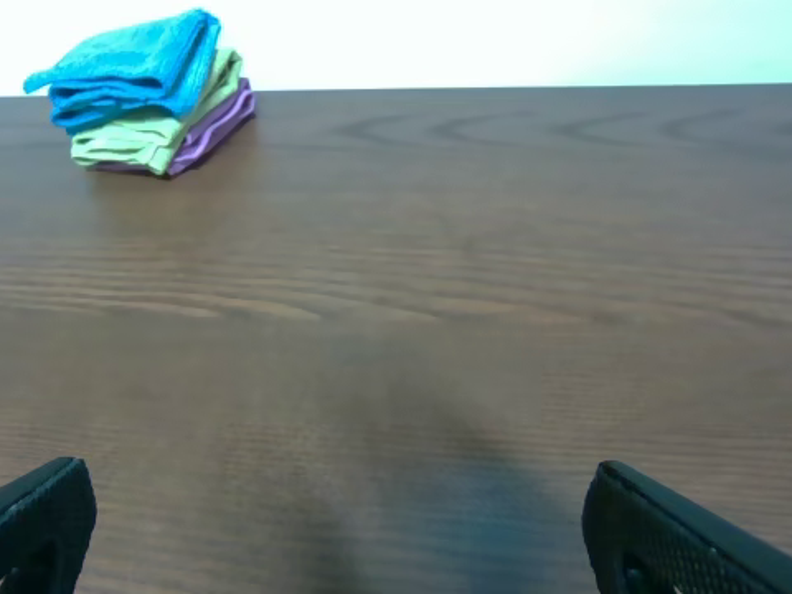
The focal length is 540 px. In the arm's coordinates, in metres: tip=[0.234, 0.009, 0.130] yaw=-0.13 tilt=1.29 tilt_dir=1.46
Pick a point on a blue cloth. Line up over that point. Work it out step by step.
Blue cloth: pixel (132, 58)
Spot straight below the gripper: below the picture
Error right in the picture ≈ -0.162 m
Error up in the picture ≈ 0.390 m
Picture right, in the arm's axes = (cos(yaw), sin(yaw)) = (cos(-0.13), sin(-0.13)) = (0.992, -0.130)
Picture up, in the arm's axes = (-sin(yaw), cos(yaw)) = (0.130, 0.992)
Move = error right × picture right + error up × picture up = -0.162 × (0.992, -0.130) + 0.390 × (0.130, 0.992) = (-0.110, 0.408) m
New position = tip + move = (0.234, 0.009) + (-0.110, 0.408) = (0.124, 0.417) m
Length of the move = √((-0.110)² + 0.408²) = 0.423 m
Lined up before the move (within 0.02 m)? 0.423 ≥ 0.02, so no
